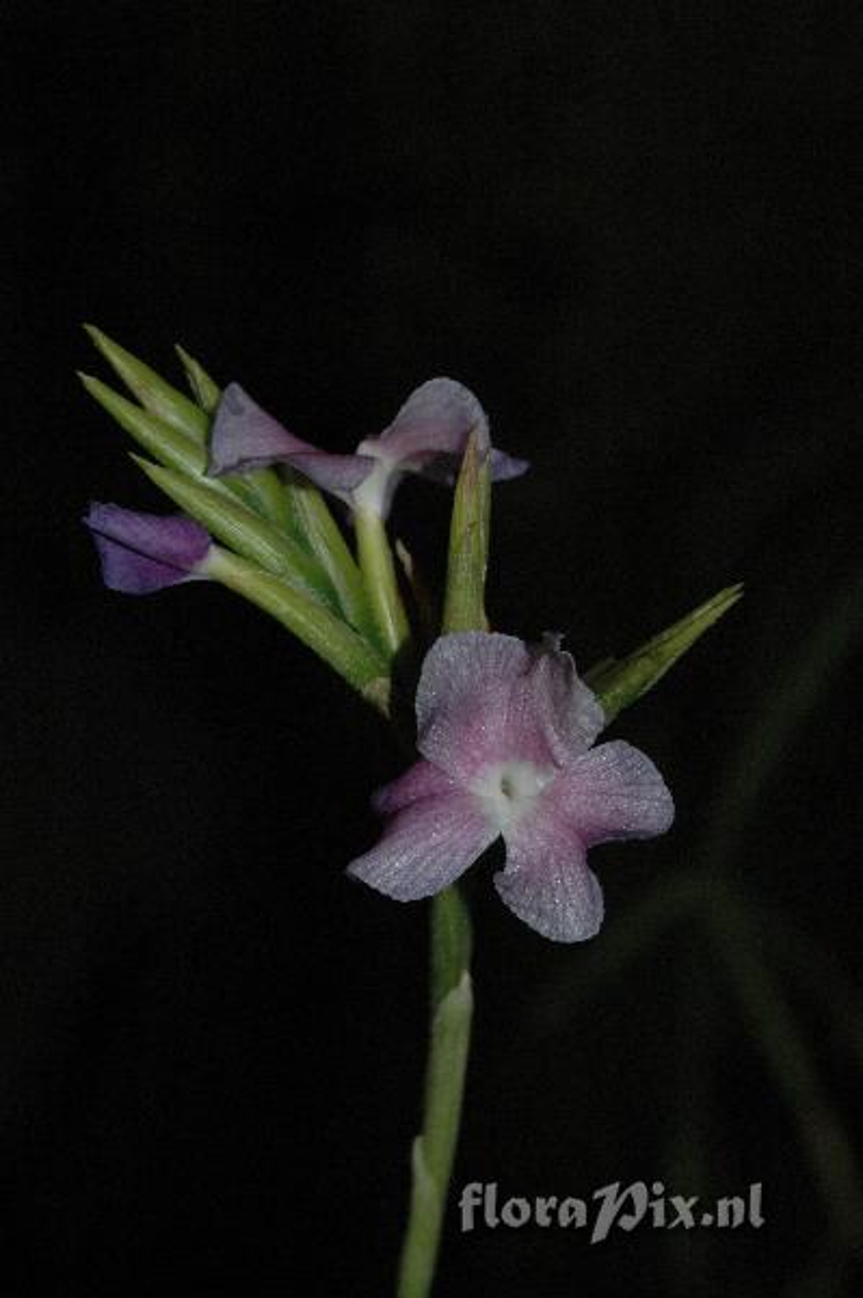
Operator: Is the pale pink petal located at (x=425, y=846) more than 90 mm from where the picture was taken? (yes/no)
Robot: Yes.
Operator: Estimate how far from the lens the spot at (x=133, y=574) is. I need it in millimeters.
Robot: ~176 mm.
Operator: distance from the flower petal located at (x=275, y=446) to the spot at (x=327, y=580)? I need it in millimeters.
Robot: ~12 mm.
